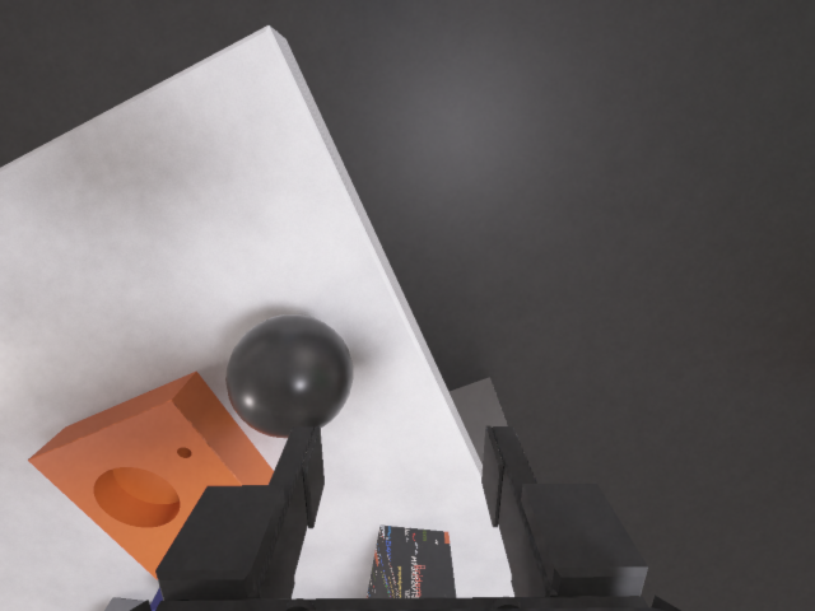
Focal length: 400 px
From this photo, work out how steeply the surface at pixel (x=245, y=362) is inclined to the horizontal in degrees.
52 deg
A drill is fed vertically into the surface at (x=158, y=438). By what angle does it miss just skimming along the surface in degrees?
90 deg
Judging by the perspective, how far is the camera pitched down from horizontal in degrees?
67 deg
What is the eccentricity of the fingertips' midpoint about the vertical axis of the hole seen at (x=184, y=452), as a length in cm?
13 cm
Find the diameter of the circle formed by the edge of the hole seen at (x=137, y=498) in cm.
5 cm
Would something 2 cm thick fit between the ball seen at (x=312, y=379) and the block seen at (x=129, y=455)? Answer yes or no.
yes
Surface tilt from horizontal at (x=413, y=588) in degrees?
90 deg
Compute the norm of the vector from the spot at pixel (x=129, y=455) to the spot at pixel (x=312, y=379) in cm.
12 cm
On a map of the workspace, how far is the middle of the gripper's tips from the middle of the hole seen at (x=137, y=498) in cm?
17 cm
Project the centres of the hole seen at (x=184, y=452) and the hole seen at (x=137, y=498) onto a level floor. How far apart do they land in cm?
5 cm
